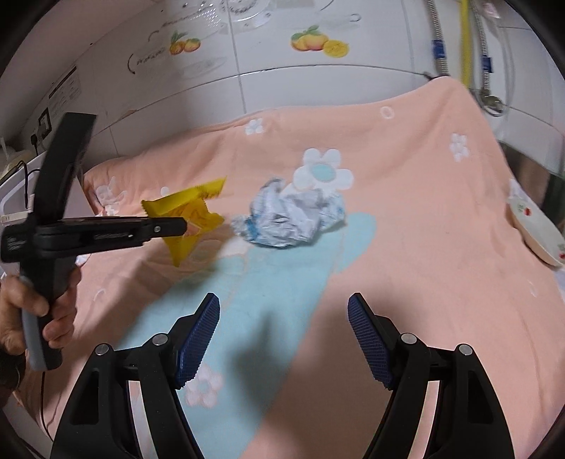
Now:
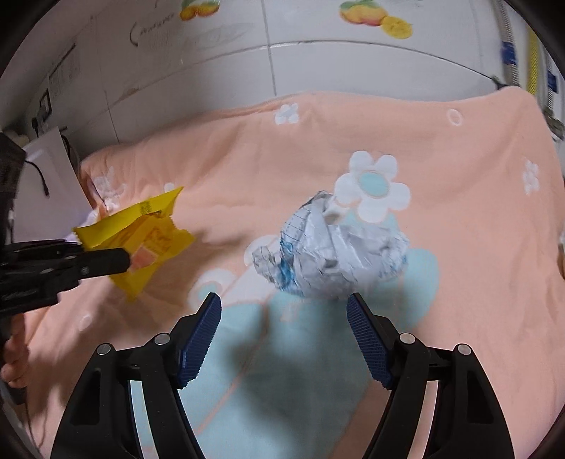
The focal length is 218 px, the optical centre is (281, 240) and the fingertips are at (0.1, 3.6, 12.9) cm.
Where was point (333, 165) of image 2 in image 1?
[291, 161]
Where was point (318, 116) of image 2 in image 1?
[277, 126]
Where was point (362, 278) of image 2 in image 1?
[309, 227]
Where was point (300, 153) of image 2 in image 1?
[265, 154]
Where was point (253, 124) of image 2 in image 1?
[230, 136]
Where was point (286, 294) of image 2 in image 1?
[258, 247]
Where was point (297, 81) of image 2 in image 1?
[261, 101]
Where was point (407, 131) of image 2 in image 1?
[346, 129]
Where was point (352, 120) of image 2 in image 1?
[302, 126]
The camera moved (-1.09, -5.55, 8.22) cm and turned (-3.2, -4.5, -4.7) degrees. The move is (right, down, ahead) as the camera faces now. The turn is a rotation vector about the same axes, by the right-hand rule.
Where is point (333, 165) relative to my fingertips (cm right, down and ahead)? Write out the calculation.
Same point in image 1: (291, 161)
Lens distortion: too large to triangulate
Depth by eye ≈ 25.8 cm
Right of the camera ≈ 6.6 cm
Down from the camera ≈ -9.5 cm
Offset = (right, down, depth) − fingertips = (6.6, -9.5, 25.8) − (0.1, 3.6, 12.9) = (6.5, -13.1, 12.9) cm
Is that point where the fingertips would close? no
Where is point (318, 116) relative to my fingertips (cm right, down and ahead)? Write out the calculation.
Same point in image 1: (277, 126)
Lens distortion: too large to triangulate
Depth by eye ≈ 23.3 cm
Right of the camera ≈ 4.5 cm
Down from the camera ≈ -15.2 cm
Offset = (right, down, depth) − fingertips = (4.5, -15.2, 23.3) − (0.1, 3.6, 12.9) = (4.4, -18.8, 10.4) cm
Is that point where the fingertips would close? no
